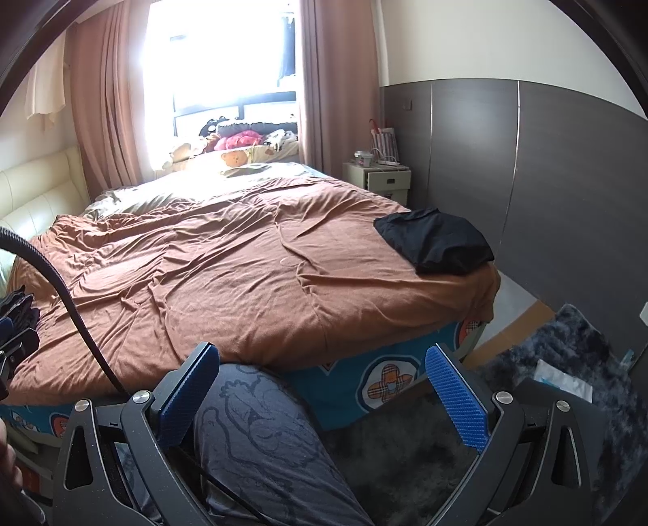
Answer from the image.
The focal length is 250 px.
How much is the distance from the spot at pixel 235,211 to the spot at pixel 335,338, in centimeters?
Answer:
59.4 cm.
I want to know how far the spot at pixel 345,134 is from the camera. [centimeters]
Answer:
189.6 cm.
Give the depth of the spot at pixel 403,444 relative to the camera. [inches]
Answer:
20.0 in.
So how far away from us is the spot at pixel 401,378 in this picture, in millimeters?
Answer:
489 mm.
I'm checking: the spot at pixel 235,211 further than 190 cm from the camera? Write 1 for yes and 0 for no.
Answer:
0
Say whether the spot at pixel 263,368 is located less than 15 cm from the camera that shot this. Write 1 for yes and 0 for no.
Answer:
0
